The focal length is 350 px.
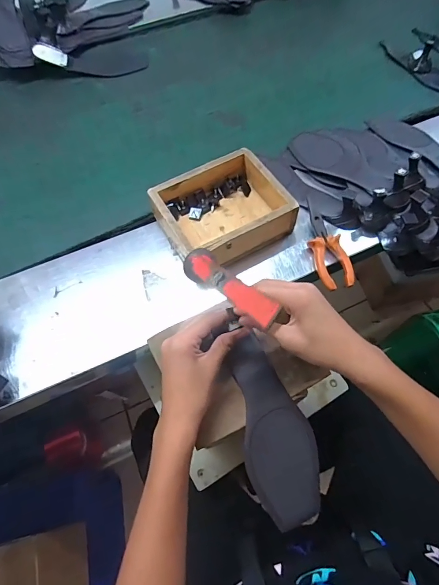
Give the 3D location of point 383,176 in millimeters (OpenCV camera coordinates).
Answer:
(263, -186, 562)

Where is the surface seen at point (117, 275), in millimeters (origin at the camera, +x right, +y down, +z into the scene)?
(-156, -26, 535)

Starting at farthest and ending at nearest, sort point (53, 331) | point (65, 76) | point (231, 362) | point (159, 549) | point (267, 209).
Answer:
point (65, 76) > point (267, 209) > point (53, 331) > point (231, 362) > point (159, 549)

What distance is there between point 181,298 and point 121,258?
0.122m

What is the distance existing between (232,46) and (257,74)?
0.143m

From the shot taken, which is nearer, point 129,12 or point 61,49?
point 61,49

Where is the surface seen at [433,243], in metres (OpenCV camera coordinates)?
(0.322, -0.074, 0.528)

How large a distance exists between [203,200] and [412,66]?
0.609m

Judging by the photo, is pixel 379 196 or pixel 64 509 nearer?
pixel 379 196

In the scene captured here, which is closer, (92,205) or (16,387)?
(16,387)

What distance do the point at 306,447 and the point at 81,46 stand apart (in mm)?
960

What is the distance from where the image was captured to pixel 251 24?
89.5 cm

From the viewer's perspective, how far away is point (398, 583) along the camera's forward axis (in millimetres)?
335

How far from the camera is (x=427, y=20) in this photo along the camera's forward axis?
878mm

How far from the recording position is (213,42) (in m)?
0.851

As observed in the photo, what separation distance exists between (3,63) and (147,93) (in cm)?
33.9

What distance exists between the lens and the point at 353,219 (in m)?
0.555

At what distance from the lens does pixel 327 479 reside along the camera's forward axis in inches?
23.63

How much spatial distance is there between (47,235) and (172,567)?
1.875 ft

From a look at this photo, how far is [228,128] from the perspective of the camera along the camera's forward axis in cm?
71.2

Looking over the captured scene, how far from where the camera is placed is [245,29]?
0.885m

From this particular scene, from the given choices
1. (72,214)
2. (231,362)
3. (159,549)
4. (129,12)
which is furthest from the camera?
(129,12)

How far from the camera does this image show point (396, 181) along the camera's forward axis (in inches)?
20.83
